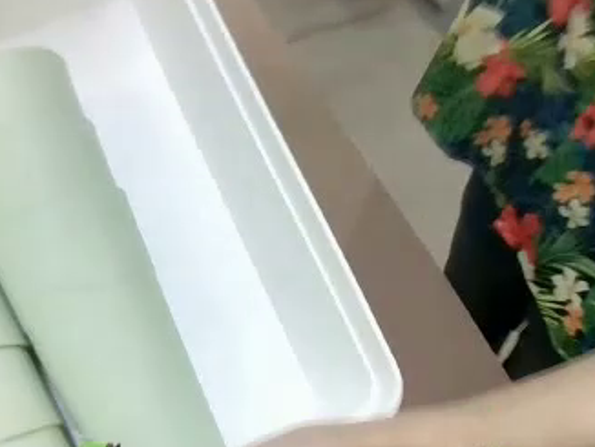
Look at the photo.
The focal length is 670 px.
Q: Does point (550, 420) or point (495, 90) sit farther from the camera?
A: point (495, 90)
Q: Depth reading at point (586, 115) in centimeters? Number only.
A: 45.6
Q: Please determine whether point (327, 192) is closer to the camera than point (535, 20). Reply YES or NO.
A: NO
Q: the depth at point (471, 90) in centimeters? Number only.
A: 56.6
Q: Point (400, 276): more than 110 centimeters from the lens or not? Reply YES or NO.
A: NO
